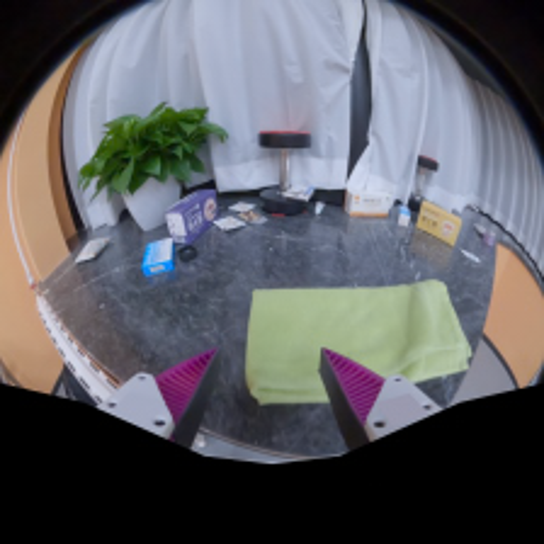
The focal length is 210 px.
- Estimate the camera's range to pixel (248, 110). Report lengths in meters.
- Approx. 0.531 m.
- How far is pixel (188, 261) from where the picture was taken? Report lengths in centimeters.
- Approx. 46.1 cm.
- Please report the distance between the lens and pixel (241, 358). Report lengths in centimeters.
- Approx. 27.7 cm.
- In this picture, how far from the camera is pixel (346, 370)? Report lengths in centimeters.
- Approx. 11.7 cm.
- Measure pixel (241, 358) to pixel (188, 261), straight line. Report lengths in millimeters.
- Approx. 278 mm.
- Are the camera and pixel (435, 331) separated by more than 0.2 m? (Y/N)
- Y.
